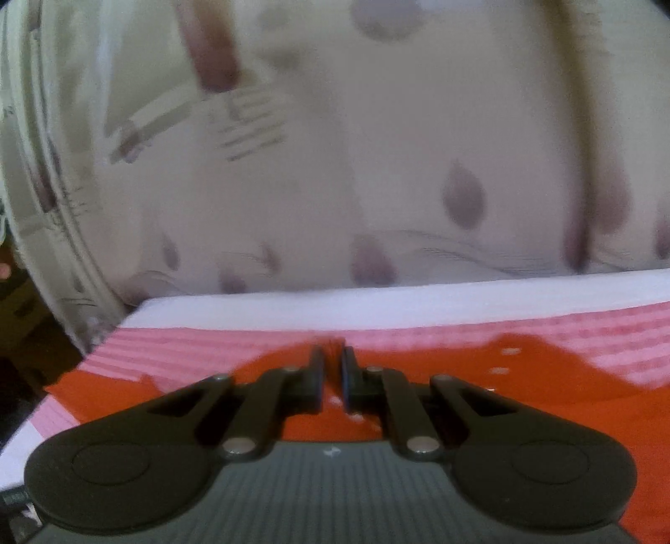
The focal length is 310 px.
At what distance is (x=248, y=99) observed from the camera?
335 millimetres

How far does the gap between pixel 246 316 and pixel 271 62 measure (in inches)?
13.15

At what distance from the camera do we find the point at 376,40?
0.262m

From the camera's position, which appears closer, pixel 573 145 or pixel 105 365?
pixel 573 145

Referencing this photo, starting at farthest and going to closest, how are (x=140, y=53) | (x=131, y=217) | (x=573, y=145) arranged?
(x=131, y=217) → (x=140, y=53) → (x=573, y=145)

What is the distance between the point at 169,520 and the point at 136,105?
56.8 cm

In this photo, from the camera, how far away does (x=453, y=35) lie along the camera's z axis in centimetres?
23.3

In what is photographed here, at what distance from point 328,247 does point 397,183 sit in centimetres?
12.7

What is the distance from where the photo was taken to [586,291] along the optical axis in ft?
0.870

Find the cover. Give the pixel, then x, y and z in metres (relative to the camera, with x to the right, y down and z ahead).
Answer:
(377, 301), at (0.051, 0.025, 0.370)

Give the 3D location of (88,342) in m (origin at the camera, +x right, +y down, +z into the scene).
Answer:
(-0.786, 0.194, 0.753)

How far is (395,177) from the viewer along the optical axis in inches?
13.56

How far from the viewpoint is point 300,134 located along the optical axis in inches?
13.50

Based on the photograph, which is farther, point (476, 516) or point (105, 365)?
point (105, 365)

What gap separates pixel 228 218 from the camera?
0.446 metres

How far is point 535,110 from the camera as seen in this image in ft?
0.810

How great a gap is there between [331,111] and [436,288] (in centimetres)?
24.2

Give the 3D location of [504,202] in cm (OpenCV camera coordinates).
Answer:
(19.6, -9.1, 31.7)
